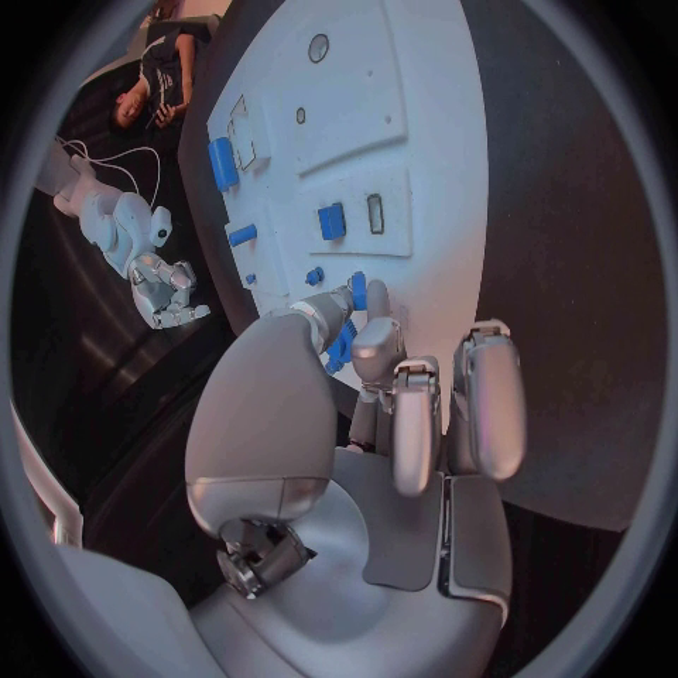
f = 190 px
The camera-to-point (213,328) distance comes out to 113.3 cm.
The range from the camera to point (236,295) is 45.6 cm.
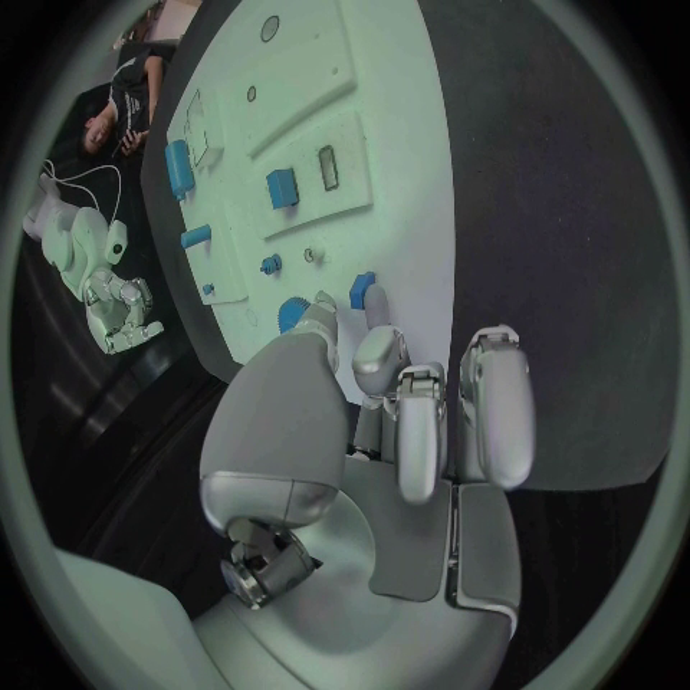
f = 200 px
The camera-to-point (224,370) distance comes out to 43.3 cm.
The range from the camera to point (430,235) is 11.0 cm.
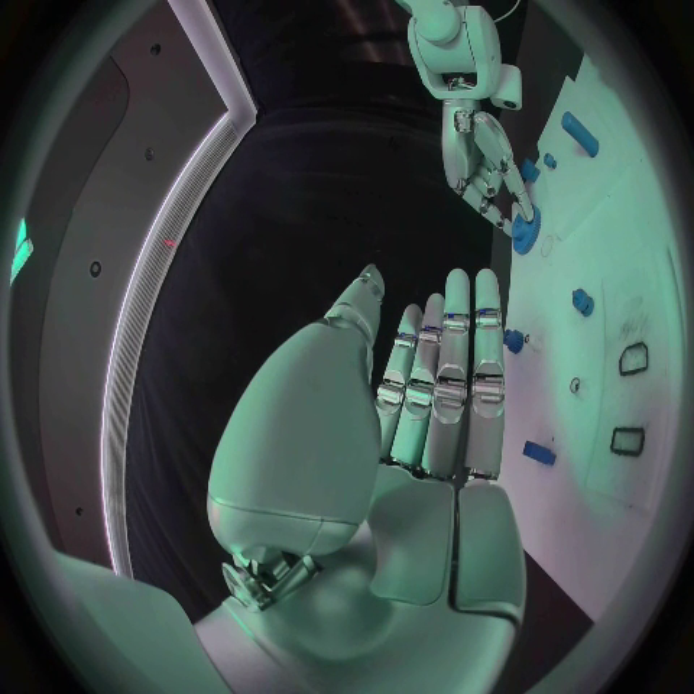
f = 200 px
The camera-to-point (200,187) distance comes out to 87.4 cm.
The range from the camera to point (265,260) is 68.4 cm.
